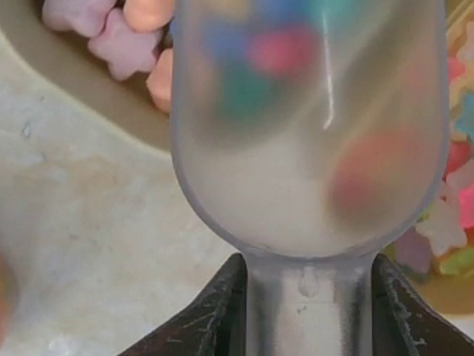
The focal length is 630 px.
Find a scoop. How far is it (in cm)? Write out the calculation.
Location: (311, 43)
Opposite edges: (177, 172), (439, 172)
Size in pixels = 439 - 177 = 262 px
Actual size ≈ 5.5 cm
Depth = focal length * actual size / size in pixels = 630 * 5.5 / 262 = 13.2 cm
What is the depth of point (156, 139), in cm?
19.6
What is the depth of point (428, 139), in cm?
13.0
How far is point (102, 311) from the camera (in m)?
0.27
